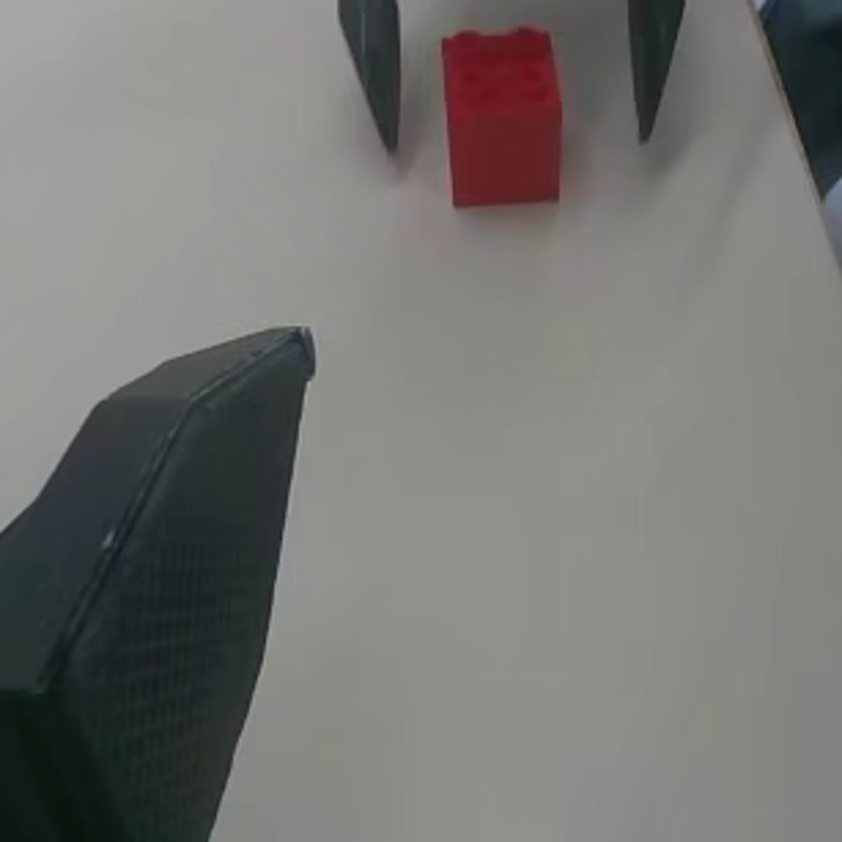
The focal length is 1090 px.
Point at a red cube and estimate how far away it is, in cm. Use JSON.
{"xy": [503, 97], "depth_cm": 29.0}
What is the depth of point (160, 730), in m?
0.066
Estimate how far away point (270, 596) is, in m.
0.089
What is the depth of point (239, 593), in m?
0.080
